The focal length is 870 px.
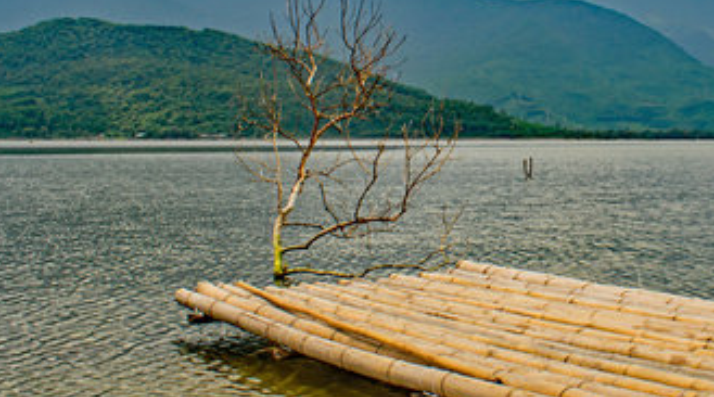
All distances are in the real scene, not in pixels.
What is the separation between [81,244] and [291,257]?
31.1ft

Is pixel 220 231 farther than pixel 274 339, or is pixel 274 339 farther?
pixel 220 231

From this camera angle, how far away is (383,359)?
13728 millimetres

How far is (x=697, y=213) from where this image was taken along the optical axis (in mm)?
46318

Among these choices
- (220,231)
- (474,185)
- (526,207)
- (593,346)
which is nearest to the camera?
(593,346)

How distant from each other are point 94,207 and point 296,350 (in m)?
39.5

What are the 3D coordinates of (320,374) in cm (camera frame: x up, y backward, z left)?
(-327, -1629, 66)

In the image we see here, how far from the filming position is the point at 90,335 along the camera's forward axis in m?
20.0

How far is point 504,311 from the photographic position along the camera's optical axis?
15718mm

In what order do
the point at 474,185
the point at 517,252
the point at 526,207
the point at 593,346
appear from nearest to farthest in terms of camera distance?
1. the point at 593,346
2. the point at 517,252
3. the point at 526,207
4. the point at 474,185

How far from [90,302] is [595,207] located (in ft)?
116

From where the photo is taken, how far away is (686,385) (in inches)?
409

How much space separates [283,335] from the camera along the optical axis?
53.6ft

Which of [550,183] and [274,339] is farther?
[550,183]

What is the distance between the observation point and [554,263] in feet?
96.3

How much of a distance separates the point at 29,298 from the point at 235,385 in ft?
36.6

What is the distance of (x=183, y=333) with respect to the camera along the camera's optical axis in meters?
19.9

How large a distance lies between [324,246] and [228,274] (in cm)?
685

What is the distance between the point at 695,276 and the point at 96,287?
17.8 meters

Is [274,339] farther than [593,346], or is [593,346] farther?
[274,339]

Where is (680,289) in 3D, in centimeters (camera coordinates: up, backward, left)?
(-259, -2350, -913)

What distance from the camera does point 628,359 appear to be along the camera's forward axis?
39.3 ft

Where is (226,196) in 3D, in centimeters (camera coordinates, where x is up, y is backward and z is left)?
(13, -6146, 877)
